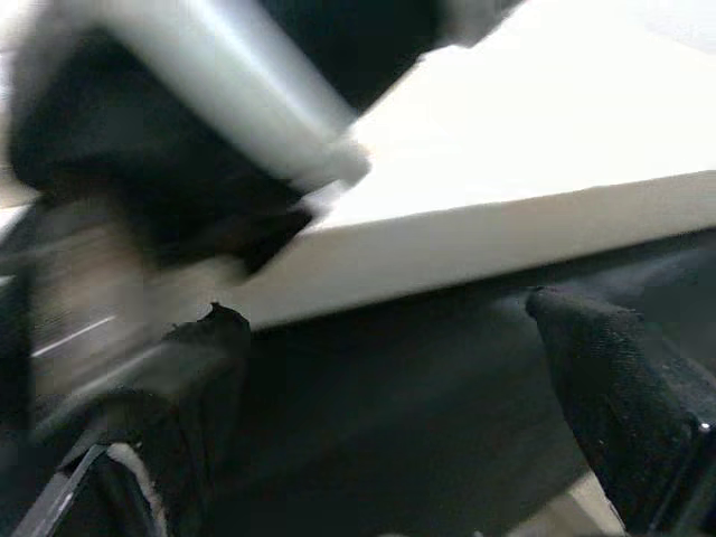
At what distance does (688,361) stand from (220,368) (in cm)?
7.0

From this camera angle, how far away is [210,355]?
0.248 feet

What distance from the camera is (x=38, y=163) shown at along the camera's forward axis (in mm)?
76

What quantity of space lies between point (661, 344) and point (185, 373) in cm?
7.1

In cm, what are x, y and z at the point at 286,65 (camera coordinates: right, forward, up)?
(-1.2, 7.0, 3.1)

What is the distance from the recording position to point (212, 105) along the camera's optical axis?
7.1cm

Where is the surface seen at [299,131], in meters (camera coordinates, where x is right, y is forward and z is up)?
(-0.011, 0.072, 0.021)

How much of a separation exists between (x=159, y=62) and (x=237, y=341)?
1.86 inches

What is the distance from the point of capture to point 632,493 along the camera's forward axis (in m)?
0.066

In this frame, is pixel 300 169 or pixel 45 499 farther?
pixel 300 169

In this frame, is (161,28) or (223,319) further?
(223,319)

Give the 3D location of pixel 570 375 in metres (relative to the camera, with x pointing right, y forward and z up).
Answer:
(0.038, 0.086, -0.020)

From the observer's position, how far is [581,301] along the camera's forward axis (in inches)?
3.38

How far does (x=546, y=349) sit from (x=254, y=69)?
7.8cm

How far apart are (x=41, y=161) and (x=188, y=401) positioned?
47mm

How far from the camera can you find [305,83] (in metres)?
0.071

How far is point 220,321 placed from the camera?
0.276ft

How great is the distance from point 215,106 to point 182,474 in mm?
56

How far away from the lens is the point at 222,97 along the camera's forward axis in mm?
70

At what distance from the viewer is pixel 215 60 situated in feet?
0.221
